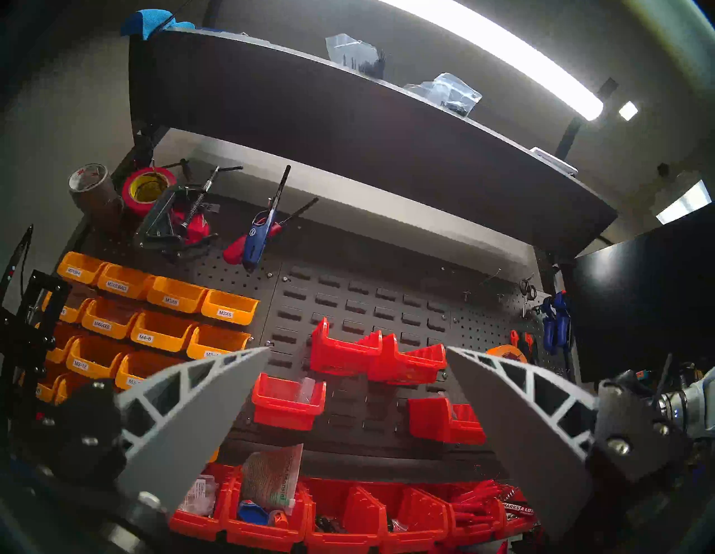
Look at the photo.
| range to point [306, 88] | 58 cm. |
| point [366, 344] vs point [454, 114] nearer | Point [366, 344]. |
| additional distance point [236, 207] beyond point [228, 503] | 39 cm. |
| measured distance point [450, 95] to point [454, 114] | 4 cm. |
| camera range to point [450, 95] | 58 cm. |
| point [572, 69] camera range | 56 cm. |
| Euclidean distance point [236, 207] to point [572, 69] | 97 cm. |
